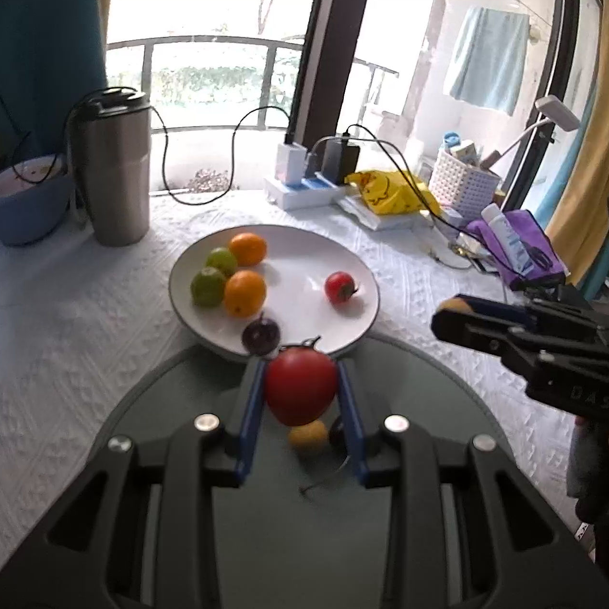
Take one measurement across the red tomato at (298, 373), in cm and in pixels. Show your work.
Physical span ≈ 3.3 cm
Edge pixels: (291, 343), (311, 422)
Span in the image = √((311 - 291)² + (422 - 343)²) = 81 px
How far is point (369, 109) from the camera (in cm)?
182.1
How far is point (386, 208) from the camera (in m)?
0.37
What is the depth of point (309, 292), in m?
0.27
